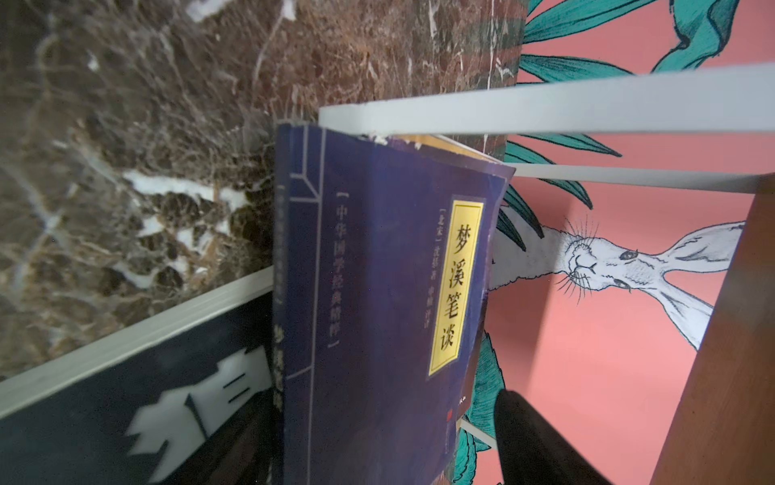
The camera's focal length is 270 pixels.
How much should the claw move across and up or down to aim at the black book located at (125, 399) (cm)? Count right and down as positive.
(-7.8, -1.3)

